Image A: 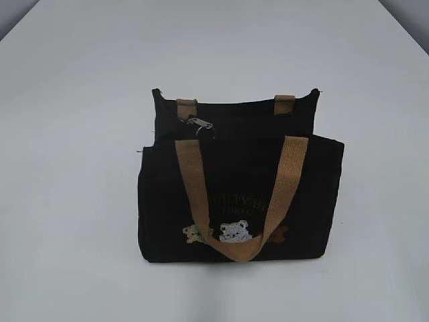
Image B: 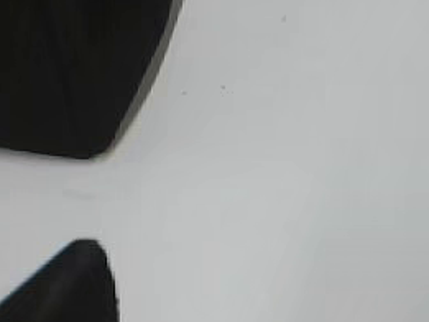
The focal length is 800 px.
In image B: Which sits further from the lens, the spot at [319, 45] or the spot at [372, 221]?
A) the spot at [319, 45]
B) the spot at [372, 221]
A

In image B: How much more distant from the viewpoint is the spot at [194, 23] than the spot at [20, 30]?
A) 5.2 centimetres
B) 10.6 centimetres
B

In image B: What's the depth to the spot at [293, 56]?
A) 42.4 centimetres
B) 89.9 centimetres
A

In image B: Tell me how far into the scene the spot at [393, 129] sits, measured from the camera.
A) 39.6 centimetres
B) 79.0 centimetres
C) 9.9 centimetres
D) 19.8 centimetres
A

